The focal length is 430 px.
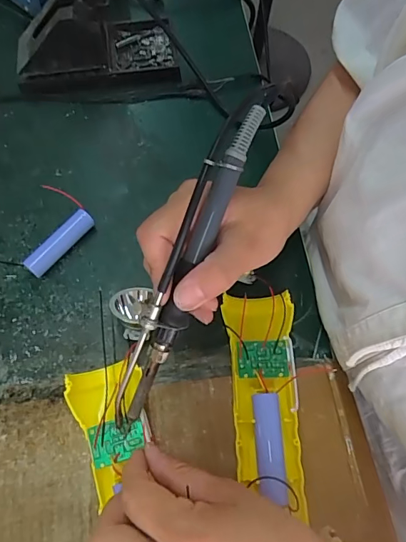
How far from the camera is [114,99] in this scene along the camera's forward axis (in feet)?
1.341

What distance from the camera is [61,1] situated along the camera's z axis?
0.352 m

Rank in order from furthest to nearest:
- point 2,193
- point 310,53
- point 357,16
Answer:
point 310,53 > point 2,193 > point 357,16

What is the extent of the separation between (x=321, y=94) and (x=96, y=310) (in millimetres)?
251

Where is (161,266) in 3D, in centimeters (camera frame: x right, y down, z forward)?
(-2.4, -0.3, 24.5)

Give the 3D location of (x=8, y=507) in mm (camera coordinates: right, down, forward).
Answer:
(-125, 151, 277)

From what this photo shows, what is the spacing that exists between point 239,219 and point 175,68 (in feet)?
0.765

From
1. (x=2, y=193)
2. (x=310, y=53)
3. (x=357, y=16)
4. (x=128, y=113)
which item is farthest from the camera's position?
(x=310, y=53)

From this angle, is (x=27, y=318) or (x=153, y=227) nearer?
(x=153, y=227)

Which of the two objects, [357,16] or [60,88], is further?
[60,88]

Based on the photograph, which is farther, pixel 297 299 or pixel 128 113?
pixel 128 113

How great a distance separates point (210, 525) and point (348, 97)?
0.303 m

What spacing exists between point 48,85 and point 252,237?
27.3 cm

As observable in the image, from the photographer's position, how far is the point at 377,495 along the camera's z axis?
0.955 ft

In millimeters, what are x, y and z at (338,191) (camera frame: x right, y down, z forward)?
(92, -55, 295)

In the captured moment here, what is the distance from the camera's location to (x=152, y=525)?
0.204m

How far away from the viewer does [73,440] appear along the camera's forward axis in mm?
297

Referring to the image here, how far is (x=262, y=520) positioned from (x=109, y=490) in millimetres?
100

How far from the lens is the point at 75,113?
0.400 m

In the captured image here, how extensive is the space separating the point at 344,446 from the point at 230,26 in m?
0.492

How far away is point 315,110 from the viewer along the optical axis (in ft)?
1.127

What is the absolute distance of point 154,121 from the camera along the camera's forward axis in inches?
16.04

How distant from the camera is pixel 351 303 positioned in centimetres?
27.9
